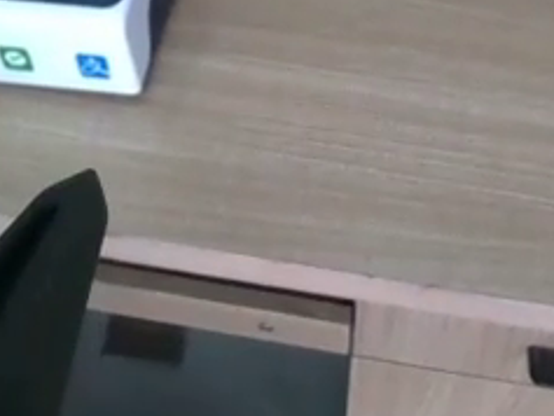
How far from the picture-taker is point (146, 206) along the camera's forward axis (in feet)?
1.371

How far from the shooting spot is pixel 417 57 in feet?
1.540

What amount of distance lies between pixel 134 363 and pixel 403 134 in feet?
2.557

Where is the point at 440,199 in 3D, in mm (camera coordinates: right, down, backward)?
(91, -5, -414)

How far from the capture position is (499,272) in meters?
0.390

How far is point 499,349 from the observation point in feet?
1.661

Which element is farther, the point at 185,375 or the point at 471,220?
the point at 185,375

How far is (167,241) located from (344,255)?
0.310 ft

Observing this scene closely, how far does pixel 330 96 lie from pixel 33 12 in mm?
171

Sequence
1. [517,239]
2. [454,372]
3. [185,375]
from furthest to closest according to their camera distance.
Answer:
[185,375]
[454,372]
[517,239]

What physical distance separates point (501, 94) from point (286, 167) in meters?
0.140

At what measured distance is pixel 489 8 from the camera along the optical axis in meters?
0.492

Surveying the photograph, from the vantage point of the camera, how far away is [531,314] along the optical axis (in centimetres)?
39.8

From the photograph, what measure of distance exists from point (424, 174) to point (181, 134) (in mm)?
140

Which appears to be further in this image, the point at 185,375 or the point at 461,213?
the point at 185,375

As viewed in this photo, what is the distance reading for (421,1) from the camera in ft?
1.624

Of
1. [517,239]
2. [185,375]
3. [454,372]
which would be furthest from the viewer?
[185,375]

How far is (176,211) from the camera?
0.415m

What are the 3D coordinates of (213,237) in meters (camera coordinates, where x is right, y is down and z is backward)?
(-0.033, 0.016, -0.406)

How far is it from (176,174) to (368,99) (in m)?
0.122

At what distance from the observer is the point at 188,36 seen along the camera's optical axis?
1.580 ft

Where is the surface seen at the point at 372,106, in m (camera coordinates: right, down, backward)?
(0.057, -0.060, -0.450)
